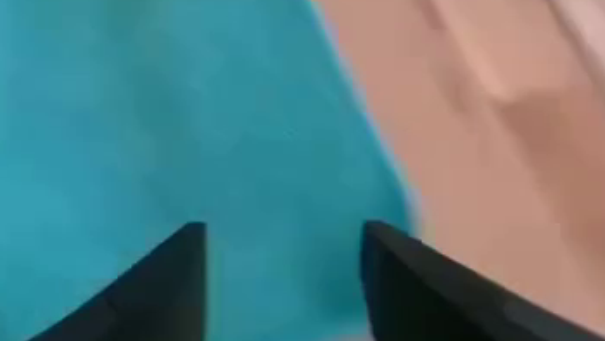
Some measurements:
Depth estimate for the spot at pixel (289, 331), please.
15.7 cm
Checking: how far is the spot at pixel (2, 120) from my camera right now?
16.9 cm
Depth of the spot at pixel (180, 35) from the viewer?
18.8 cm
Along the viewing direction, how far away is the spot at pixel (350, 220)?
17.1 cm
